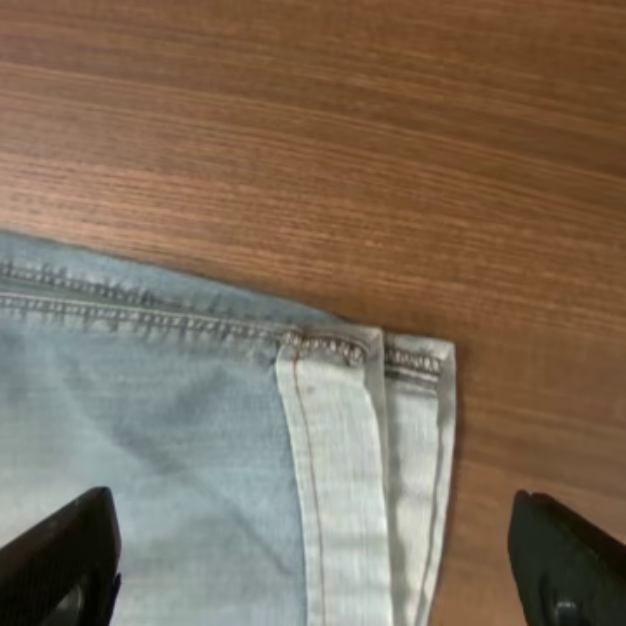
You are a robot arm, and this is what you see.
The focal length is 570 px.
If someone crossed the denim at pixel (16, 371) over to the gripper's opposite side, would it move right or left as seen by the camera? Right.
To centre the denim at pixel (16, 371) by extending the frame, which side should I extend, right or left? Left.
